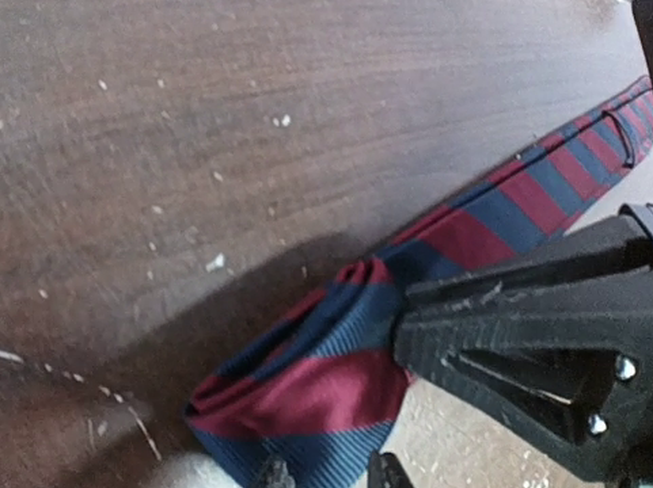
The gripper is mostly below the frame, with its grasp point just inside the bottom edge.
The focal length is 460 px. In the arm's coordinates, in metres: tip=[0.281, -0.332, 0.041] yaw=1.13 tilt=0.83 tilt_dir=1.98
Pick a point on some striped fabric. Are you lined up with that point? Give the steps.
Striped fabric: pixel (312, 393)
Going straight down, the gripper lands at: (305, 458)
Offset right in the image ≈ 0.002 m
Offset up in the image ≈ 0.017 m
Image right, in the arm's axes = (cos(yaw), sin(yaw)) = (cos(1.13), sin(1.13)) = (0.427, 0.904)
Image up, in the arm's axes = (-sin(yaw), cos(yaw)) = (-0.904, 0.427)
Move = offset right × image right + offset up × image up = 0.002 × (0.427, 0.904) + 0.017 × (-0.904, 0.427) = (-0.015, 0.009) m
Goal = tip + move = (0.281, -0.332) + (-0.015, 0.009) = (0.266, -0.323) m
Length of the move = √((-0.015)² + 0.009²) = 0.017 m
Lined up (within 0.02 m)? 0.017 < 0.02, so yes
